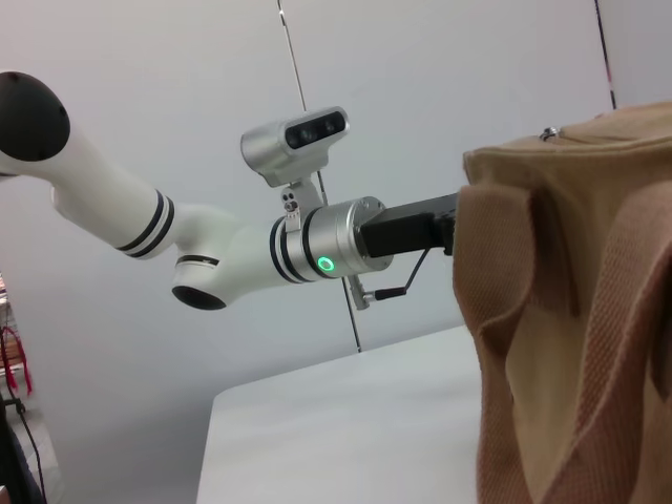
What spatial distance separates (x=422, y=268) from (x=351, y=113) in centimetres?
21.5

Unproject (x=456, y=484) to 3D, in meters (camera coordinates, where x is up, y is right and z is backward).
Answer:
(-0.164, 0.080, -0.453)

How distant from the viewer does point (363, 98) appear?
785 millimetres

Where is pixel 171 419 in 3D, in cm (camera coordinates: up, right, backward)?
(-20.7, -21.3, -79.5)

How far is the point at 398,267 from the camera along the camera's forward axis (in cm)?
81.6

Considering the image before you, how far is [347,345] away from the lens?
2.673 feet

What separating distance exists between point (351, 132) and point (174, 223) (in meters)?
0.30

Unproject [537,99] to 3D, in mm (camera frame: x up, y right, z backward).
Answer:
(196, 247, -814)

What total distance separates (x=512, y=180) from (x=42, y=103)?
33.9 cm

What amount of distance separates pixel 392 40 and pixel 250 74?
0.584 ft

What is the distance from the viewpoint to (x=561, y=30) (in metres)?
0.81

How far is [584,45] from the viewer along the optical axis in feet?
2.68

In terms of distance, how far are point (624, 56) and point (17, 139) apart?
27.84 inches

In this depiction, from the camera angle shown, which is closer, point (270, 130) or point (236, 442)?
point (270, 130)

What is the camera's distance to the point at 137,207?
0.53 metres

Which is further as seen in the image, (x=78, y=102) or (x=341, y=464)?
(x=78, y=102)

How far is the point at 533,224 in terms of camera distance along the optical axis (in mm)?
284

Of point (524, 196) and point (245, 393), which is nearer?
point (524, 196)

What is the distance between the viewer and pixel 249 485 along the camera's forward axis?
0.52 meters

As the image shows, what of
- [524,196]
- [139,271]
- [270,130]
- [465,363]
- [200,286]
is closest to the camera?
[524,196]

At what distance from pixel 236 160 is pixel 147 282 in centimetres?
18.4

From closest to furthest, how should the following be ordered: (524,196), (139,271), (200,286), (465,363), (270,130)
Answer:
1. (524,196)
2. (270,130)
3. (200,286)
4. (465,363)
5. (139,271)

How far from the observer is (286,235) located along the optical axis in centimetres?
52.6
